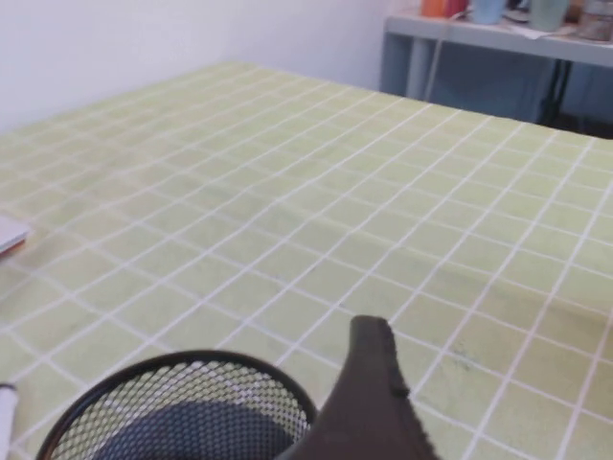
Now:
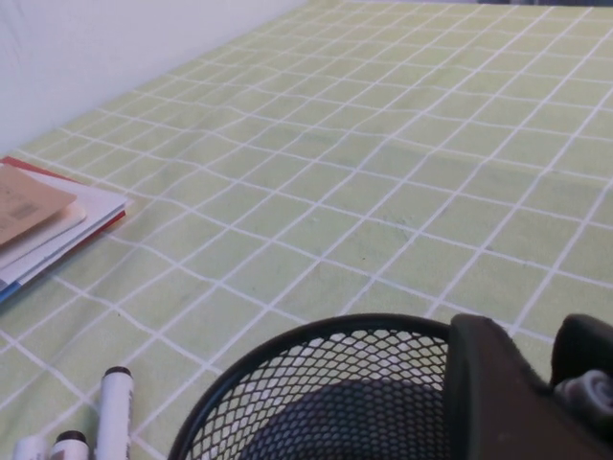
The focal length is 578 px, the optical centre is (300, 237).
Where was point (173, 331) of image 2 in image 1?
[59, 355]
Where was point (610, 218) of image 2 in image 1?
[436, 290]
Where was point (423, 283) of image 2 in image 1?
[285, 330]
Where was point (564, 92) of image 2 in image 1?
[424, 181]
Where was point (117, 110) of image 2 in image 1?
[27, 138]
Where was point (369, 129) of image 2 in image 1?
[262, 190]
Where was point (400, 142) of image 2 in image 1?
[286, 205]
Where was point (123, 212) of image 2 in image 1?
[22, 241]
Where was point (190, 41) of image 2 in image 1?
[108, 82]
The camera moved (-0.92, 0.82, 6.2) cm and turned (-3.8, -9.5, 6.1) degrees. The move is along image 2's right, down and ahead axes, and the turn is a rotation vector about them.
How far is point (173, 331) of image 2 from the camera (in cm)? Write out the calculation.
Match in image 1: (59, 355)
Lens distortion: small
With the camera's turn undone = (59, 355) rotated by (3.8, 9.5, -6.1) degrees = (178, 329)
Disparity in x = 178 − 173 = 5 px, too small to triangulate
Depth ≈ 32.0 cm
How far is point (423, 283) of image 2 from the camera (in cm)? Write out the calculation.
Match in image 1: (285, 330)
Lens distortion: small
With the camera's turn undone = (285, 330) rotated by (3.8, 9.5, -6.1) degrees = (389, 288)
Disparity in x = 389 − 423 = -34 px
Pixels from centre = 389 − 300 = 89 px
Depth = (focal length × move right − pixels from centre × move ahead) ÷ disparity = (578 × (-0.92) − 89 × 6.2) ÷ (-34) = (-531.76 − 551.8) ÷ (-34) = -1083.56 ÷ (-34) = 31.9 cm
